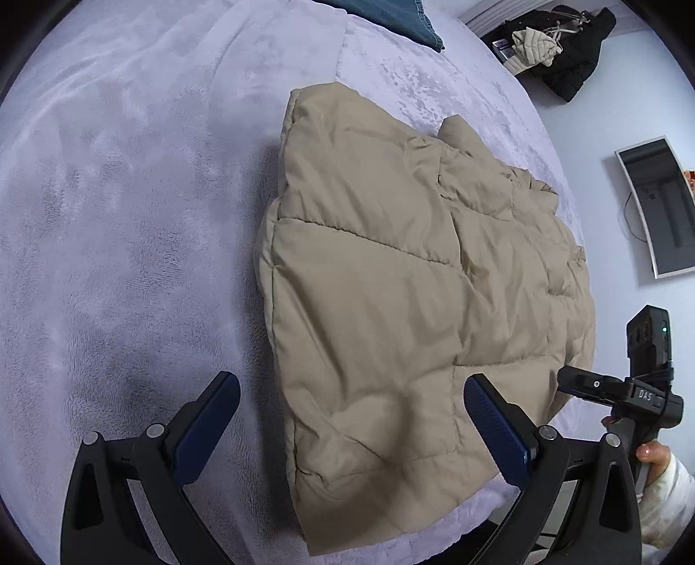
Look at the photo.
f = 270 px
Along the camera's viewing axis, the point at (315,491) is 96 millimetres out.
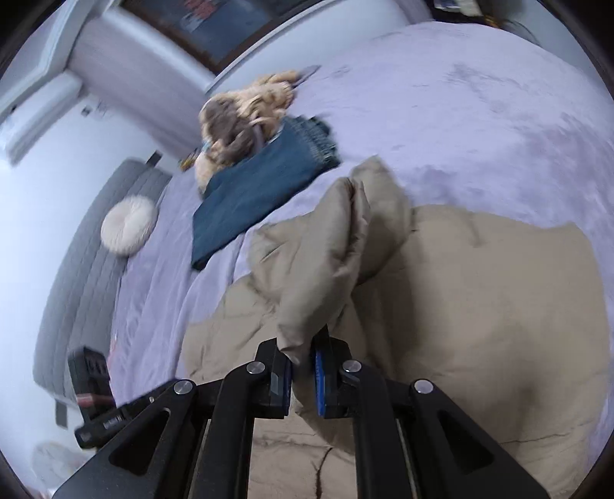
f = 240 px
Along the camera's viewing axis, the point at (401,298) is 176 millimetres out.
